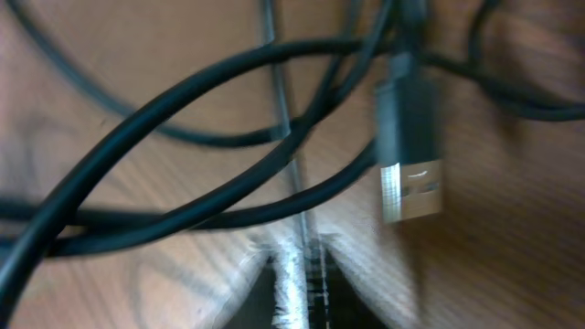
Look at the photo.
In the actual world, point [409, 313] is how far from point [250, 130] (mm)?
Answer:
Roughly 125 millimeters
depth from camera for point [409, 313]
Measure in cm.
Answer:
Roughly 12.9 centimeters
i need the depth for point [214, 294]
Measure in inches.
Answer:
Roughly 6.7 inches
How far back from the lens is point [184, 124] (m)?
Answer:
Roughly 0.203 meters
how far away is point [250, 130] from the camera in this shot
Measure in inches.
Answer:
Roughly 7.1 inches
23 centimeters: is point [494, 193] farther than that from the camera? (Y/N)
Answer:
N
